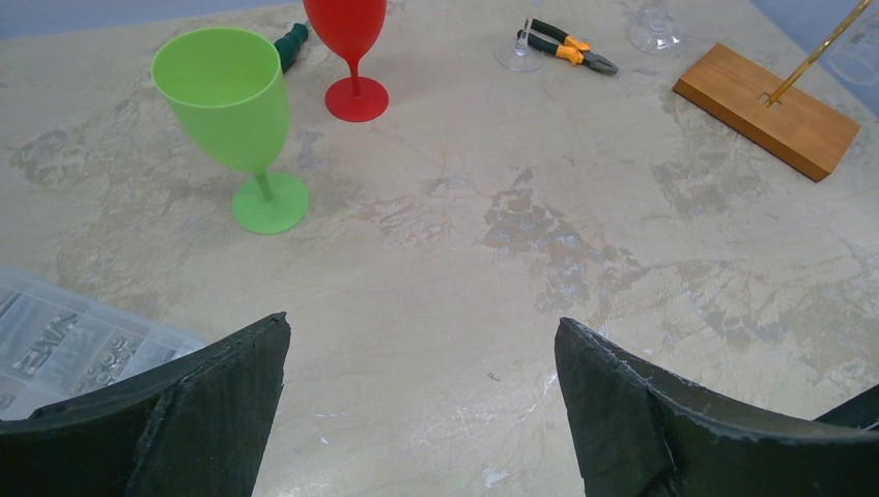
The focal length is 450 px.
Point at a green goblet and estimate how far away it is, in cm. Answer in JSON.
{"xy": [218, 80], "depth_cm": 34.7}
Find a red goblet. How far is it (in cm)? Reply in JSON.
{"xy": [343, 35], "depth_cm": 41.8}
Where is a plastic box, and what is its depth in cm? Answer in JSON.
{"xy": [78, 344], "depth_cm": 33.7}
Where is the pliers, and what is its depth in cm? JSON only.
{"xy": [575, 51], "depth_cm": 59.2}
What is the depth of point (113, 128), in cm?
47.1
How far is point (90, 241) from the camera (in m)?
0.407
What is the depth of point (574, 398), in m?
0.126
